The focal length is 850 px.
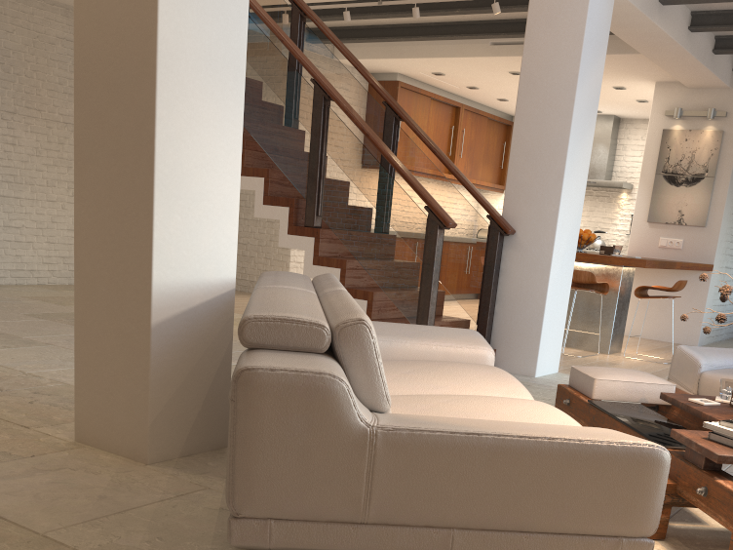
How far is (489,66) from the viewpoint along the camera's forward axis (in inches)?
405

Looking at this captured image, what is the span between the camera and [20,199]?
9348 mm

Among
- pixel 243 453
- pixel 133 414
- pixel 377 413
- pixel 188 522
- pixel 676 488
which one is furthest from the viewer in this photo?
pixel 133 414

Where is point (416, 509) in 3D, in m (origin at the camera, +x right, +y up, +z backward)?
(0.12, -0.57, -2.03)

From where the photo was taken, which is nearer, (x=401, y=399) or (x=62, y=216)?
(x=401, y=399)

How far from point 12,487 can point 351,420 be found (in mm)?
1511

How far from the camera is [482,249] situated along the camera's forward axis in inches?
257

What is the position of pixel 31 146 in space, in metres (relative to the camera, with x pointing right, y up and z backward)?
(-3.48, 1.28, -9.42)

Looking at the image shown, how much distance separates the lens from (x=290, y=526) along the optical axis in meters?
2.01

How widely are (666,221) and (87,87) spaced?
7.90 meters

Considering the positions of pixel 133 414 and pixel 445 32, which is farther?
pixel 445 32

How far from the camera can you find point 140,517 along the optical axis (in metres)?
2.68

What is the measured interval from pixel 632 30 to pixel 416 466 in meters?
6.48

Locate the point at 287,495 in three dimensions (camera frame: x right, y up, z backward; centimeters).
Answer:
(-19, -53, -200)

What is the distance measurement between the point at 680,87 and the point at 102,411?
834 centimetres

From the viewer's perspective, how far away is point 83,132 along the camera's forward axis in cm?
341

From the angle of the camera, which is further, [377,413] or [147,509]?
[147,509]

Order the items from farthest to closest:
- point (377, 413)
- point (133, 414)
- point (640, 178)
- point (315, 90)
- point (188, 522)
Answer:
point (640, 178), point (315, 90), point (133, 414), point (188, 522), point (377, 413)

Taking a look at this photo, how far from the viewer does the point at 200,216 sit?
3.40 metres

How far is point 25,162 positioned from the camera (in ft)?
30.8

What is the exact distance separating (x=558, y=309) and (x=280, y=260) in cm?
488

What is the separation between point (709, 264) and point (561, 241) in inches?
151

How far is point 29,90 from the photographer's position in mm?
9383
